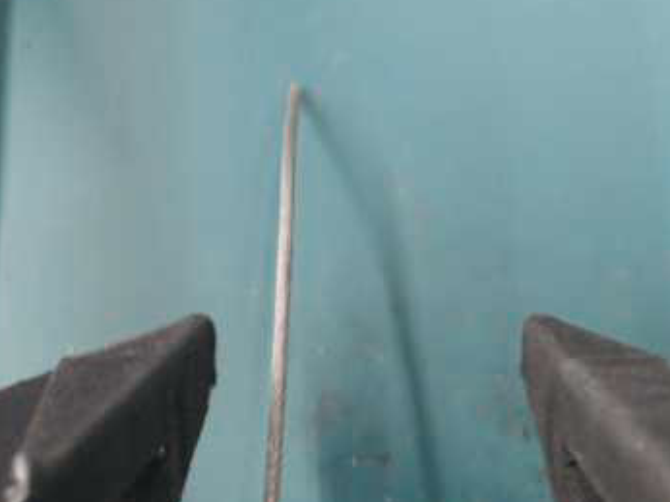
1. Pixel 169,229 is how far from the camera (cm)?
I'd estimate 20.6 centimeters.
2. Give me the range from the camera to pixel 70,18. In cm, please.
21.9 centimeters or so.
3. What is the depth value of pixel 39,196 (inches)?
Roughly 8.3 inches from the viewpoint.
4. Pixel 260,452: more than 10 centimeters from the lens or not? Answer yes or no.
Yes.
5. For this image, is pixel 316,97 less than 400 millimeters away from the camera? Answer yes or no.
Yes.
